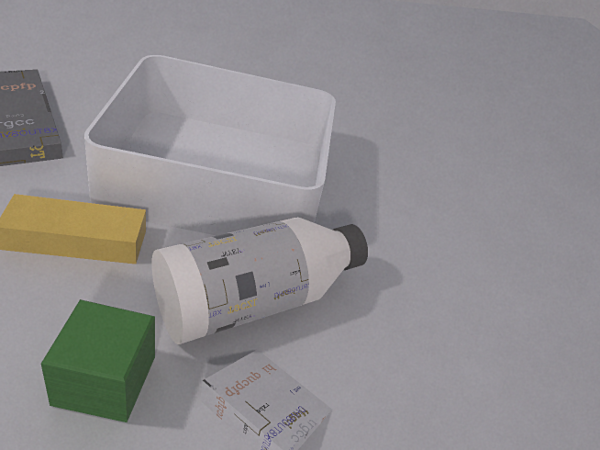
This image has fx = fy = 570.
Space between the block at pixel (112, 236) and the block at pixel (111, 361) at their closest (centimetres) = 7 cm
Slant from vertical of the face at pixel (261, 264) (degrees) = 59°
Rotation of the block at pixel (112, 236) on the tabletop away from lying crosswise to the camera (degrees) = 0°
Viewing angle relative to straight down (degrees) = 48°
